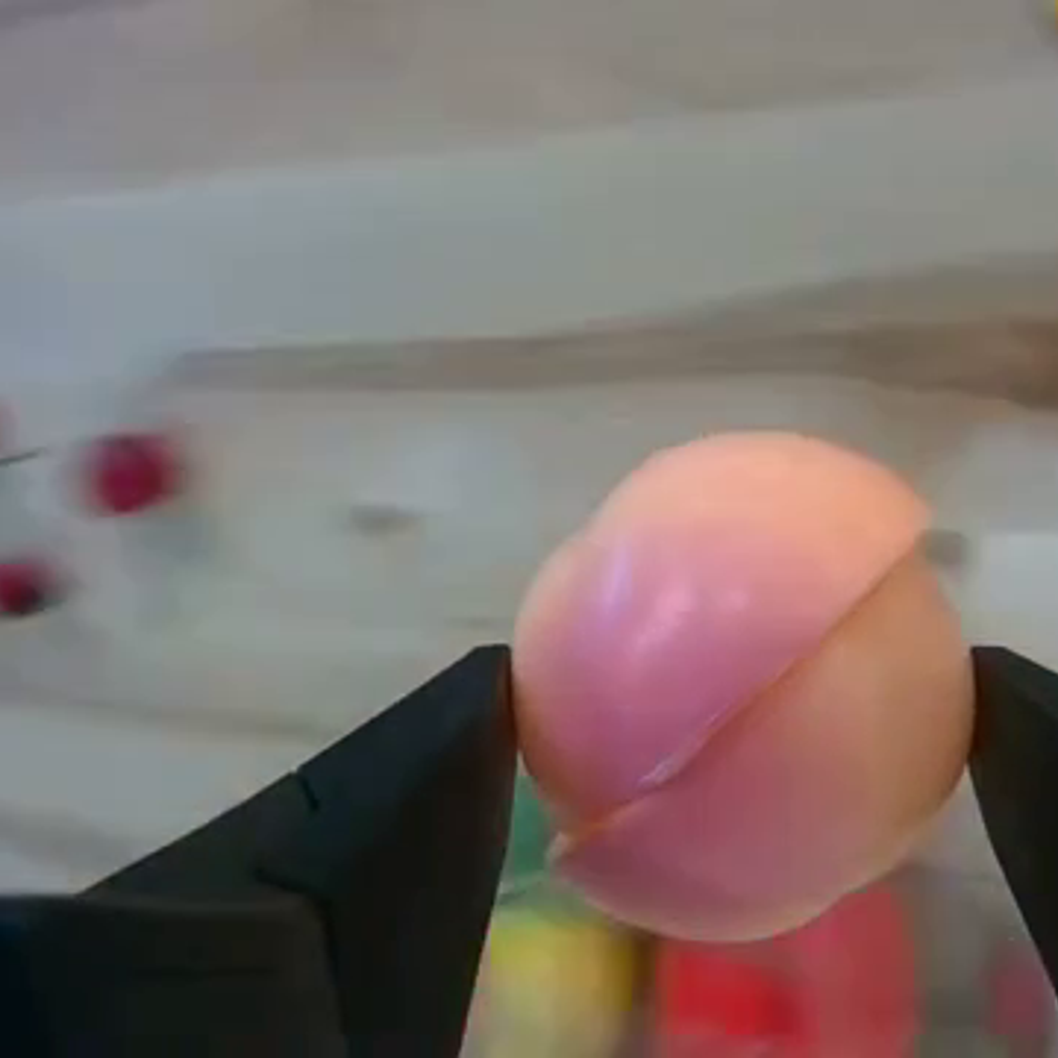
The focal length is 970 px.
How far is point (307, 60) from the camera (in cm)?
22.8
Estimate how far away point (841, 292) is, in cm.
19.8
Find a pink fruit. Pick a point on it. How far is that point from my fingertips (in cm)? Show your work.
Where the fingertips would meet: pixel (767, 692), depth ≈ 10.9 cm
Pink fruit: pixel (747, 677), depth ≈ 8.7 cm
Ahead = object depth − fingertip depth = 8.7 − 10.9 = -2.2 cm
Right of the fingertips ≈ -0.4 cm
Down from the fingertips ≈ -0.5 cm
Straight-line distance = √(ahead² + right² + down²) = √((-2.2)² + (-0.4)² + (-0.5)²) = 2.3 cm
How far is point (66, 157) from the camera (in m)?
0.264
